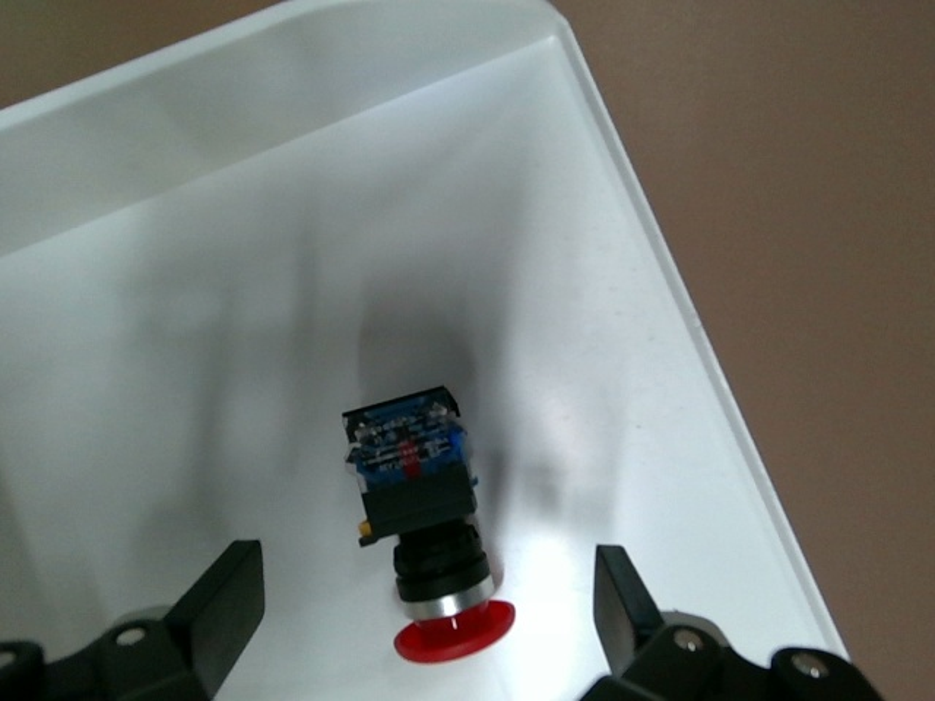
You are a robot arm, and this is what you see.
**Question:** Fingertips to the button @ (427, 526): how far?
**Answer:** Approximately 0.009 m

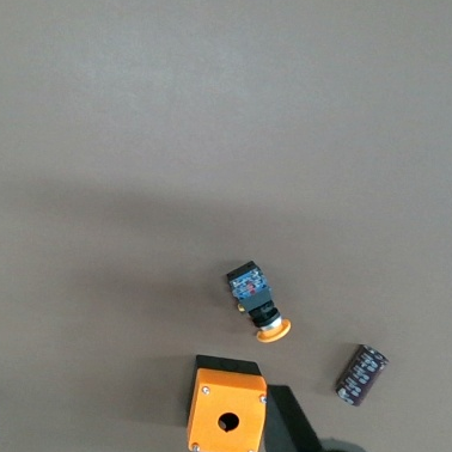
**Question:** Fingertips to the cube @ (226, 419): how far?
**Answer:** Approximately 0.355 m

